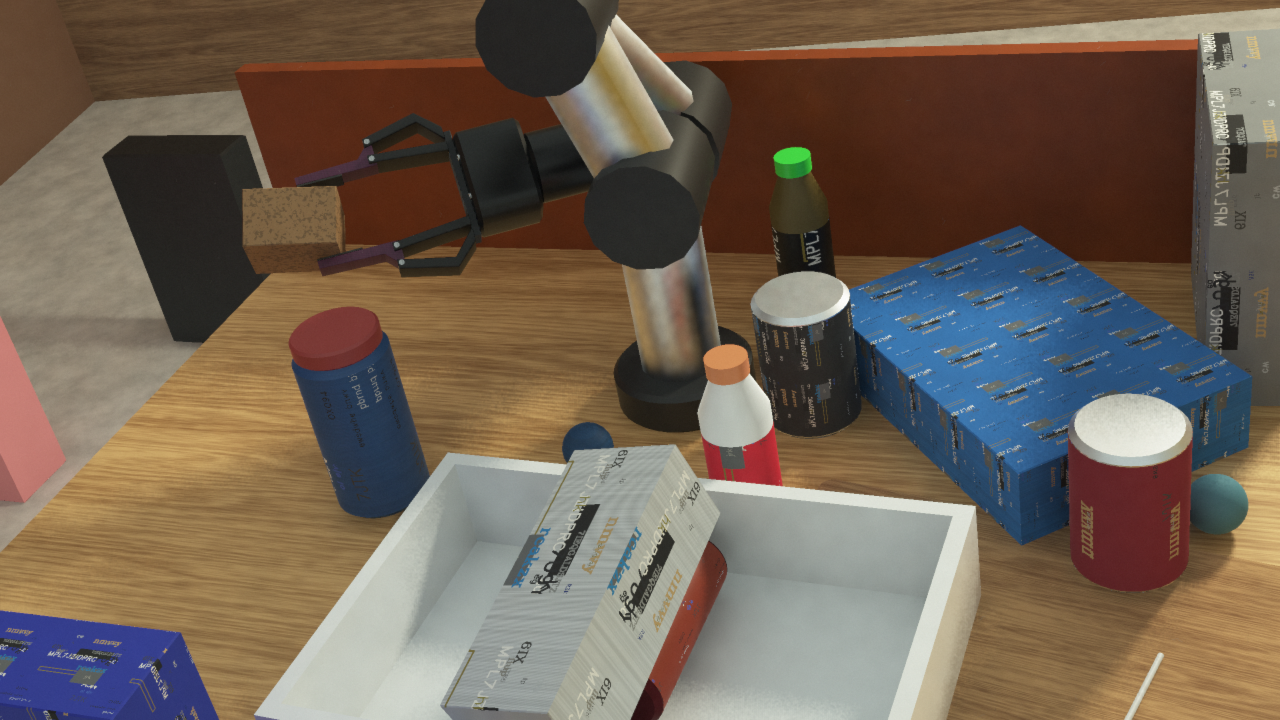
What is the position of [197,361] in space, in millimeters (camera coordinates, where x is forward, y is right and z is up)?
(1450, -413, -1)

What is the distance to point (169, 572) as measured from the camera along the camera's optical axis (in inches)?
46.69

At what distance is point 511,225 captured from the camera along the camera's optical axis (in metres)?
1.26

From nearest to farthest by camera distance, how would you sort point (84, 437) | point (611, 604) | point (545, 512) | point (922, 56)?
point (611, 604)
point (545, 512)
point (922, 56)
point (84, 437)

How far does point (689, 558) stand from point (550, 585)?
3.75 inches

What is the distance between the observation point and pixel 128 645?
0.71m

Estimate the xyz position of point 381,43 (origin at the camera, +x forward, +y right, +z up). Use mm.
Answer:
(3809, -633, 775)

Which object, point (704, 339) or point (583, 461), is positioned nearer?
point (583, 461)

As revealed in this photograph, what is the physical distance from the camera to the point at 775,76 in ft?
4.38

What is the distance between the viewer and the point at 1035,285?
1202mm

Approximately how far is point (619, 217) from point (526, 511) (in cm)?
22.3

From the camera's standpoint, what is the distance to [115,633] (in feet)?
2.38

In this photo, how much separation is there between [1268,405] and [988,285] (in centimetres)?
22.2

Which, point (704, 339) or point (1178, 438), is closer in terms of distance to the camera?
point (1178, 438)

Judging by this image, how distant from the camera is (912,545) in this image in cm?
99.9

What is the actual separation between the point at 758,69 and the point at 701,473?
375 mm

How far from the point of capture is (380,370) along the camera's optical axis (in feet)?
3.74
